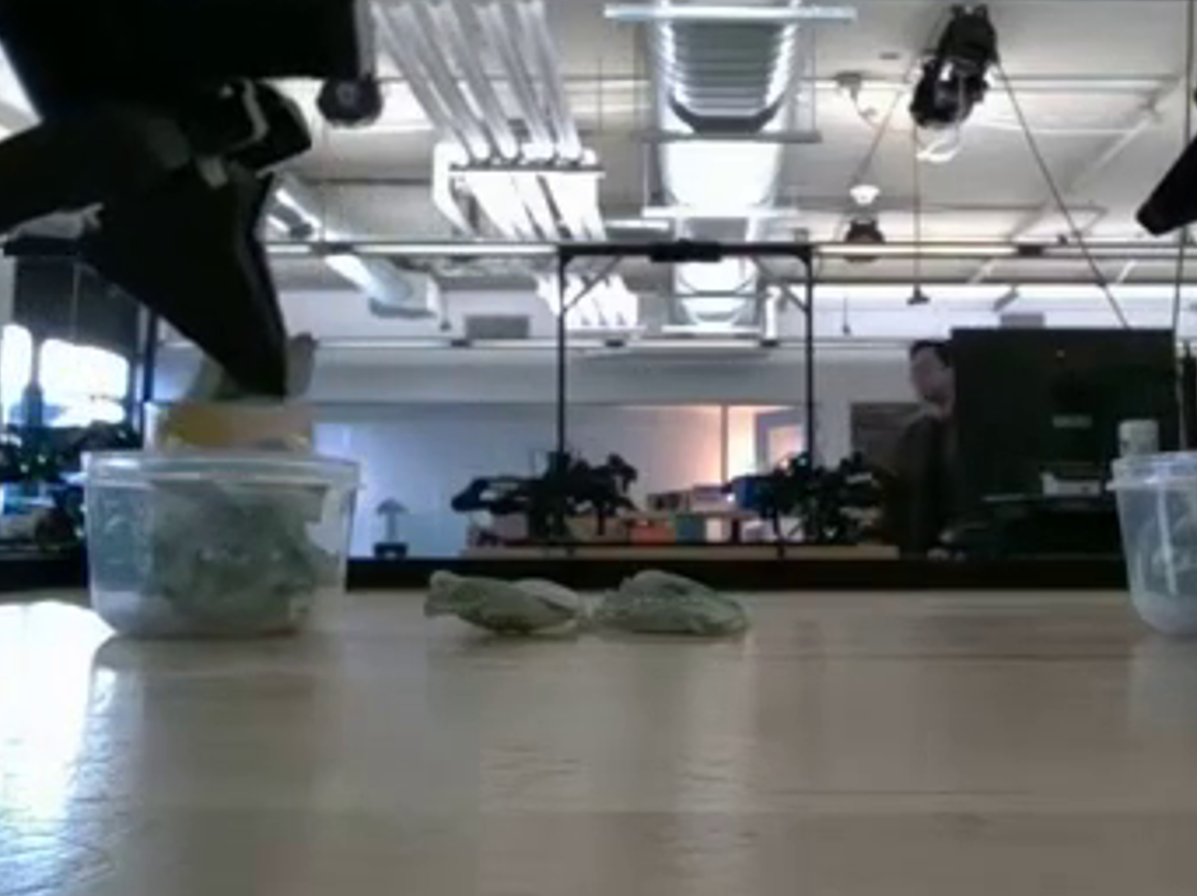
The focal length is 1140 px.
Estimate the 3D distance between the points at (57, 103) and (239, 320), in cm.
10.7
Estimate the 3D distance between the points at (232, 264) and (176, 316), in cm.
2.7
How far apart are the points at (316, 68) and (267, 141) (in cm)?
12.1
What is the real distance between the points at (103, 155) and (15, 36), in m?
0.089
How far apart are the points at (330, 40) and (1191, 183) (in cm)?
28.0
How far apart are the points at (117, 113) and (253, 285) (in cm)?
9.9
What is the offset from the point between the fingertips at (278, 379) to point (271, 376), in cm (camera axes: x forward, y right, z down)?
-0.5, -0.1, -0.1
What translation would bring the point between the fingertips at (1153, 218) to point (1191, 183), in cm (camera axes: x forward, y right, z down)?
-1.6, 0.6, -0.9
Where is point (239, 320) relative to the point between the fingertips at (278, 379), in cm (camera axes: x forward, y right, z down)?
-1.8, -0.7, -2.0
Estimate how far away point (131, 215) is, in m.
0.353
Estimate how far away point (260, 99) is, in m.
0.433
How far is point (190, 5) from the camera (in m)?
0.352
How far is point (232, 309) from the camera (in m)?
0.387
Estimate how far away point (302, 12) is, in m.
0.356
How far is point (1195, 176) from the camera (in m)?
0.372
